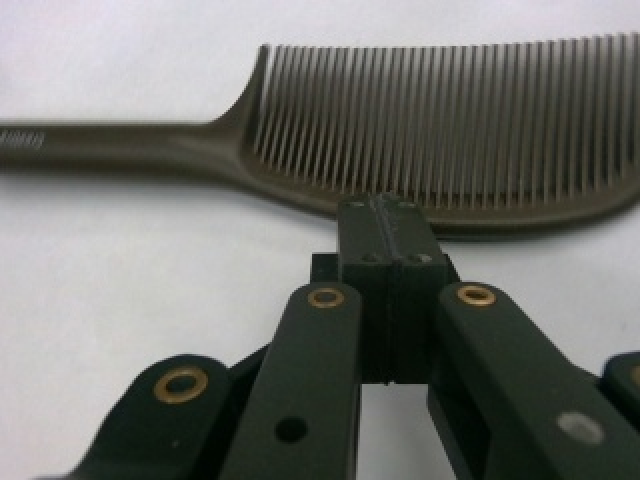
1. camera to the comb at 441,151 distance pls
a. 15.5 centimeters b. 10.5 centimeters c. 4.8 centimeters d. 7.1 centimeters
b
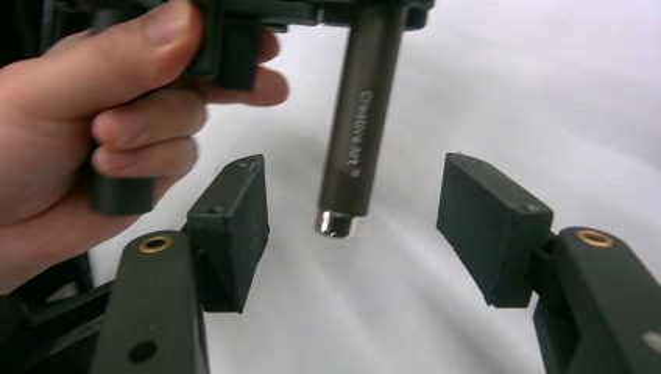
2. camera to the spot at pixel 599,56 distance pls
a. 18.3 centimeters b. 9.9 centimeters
a
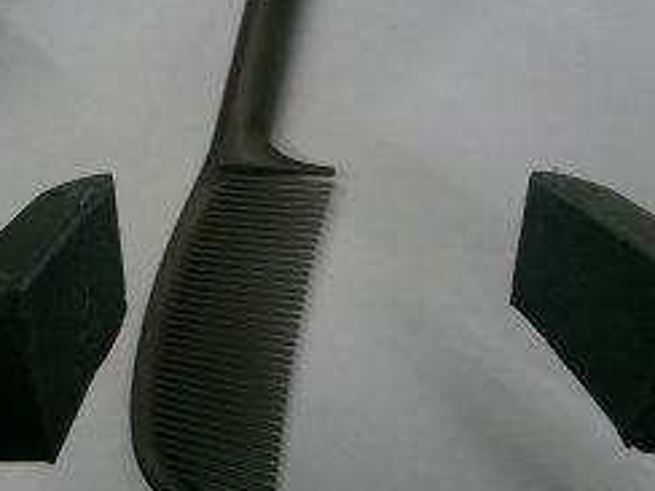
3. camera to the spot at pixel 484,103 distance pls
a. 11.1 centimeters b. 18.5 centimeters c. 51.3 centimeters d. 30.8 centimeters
b
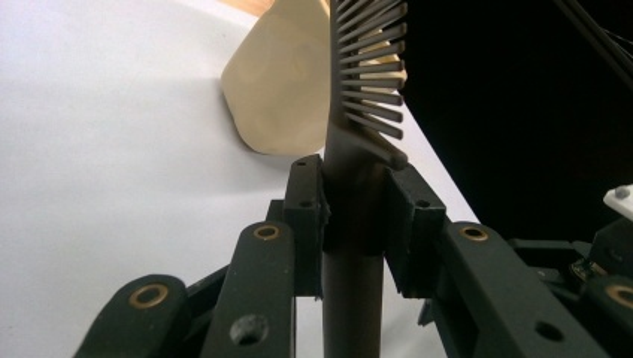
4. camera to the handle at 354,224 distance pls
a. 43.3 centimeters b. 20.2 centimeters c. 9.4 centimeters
c
